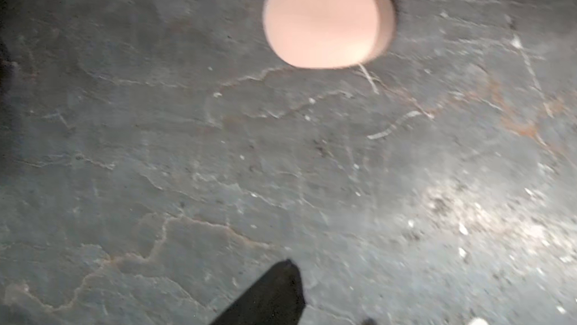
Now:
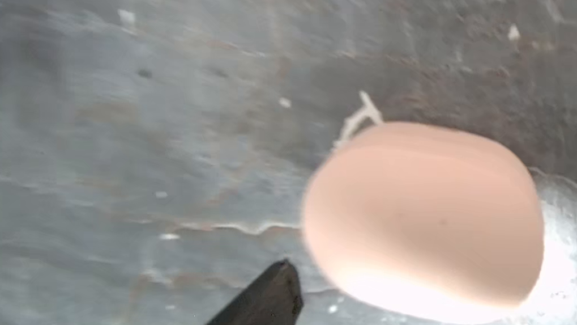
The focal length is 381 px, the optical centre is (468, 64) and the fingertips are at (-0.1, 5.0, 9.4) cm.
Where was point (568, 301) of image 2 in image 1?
[431, 74]
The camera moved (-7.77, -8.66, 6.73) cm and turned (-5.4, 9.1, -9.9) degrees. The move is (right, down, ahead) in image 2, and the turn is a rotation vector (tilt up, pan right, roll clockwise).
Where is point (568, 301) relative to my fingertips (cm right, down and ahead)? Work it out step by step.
Same point in image 1: (431, 74)
Lens distortion: small
With the camera's turn undone = (431, 74) rotated by (5.4, -9.1, 9.9) degrees = (370, 26)
Parallax in y = 26 - 301 = -275 px
Pixels from centre = 26 - 64 = -38 px
Depth = (focal length · move down - pixels from centre · move ahead) / parallax = (381 · (-8.66) - (-38) · 6.73) / (-275) = (-3299.46 - (-255.74)) / (-275) = -3043.72 / (-275) = 11.1 cm
Right of the camera ≈ 2.9 cm
Down from the camera ≈ 6.5 cm
Offset = (right, down, depth) - fingertips = (2.9, 6.5, 11.1) - (-0.1, 5.0, 9.4) = (3.0, 1.5, 1.7) cm
If I closed now, would that point be between the fingertips? no
